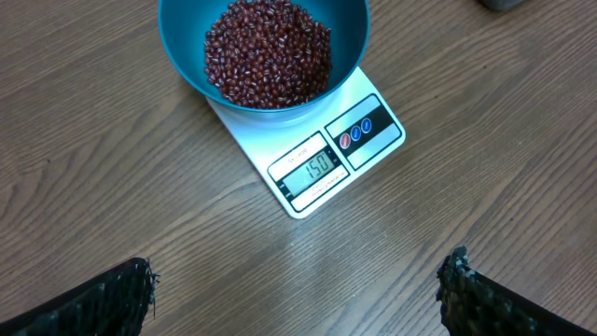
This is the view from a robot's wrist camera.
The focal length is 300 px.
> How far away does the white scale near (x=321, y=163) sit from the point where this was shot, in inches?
Close to 12.1 in.
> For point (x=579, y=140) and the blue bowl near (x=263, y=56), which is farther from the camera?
Point (x=579, y=140).
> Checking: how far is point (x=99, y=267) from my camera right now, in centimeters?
Maybe 28.8 cm.
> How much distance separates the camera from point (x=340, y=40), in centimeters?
It's roughly 28.7 cm from the lens.
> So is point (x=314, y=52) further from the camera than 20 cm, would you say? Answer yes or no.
Yes.
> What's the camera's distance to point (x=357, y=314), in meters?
0.300 m or so.
